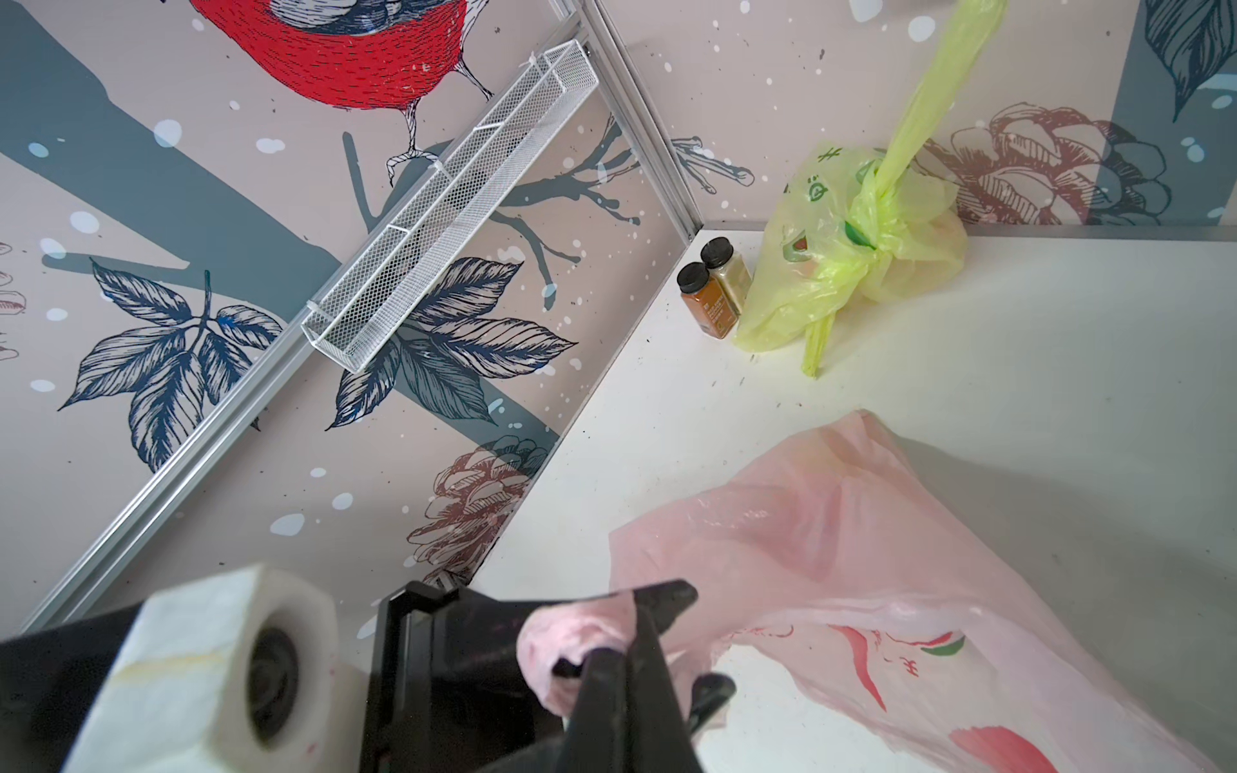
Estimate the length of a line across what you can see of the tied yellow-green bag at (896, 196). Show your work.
True size ≈ 14.3 cm
Edges: (847, 149), (962, 260)
Apparent size = √((962 − 847)² + (260 − 149)²) = 160 px
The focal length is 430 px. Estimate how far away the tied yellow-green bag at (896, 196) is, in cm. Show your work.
Distance = focal length × true size / apparent size = 430 × 14.3 / 160 = 38.4 cm
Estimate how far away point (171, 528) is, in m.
0.48
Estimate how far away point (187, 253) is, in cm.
43.6
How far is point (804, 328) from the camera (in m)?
0.47
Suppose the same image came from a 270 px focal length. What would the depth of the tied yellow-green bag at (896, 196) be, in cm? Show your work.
Distance = focal length × true size / apparent size = 270 × 14.3 / 160 = 24.1 cm
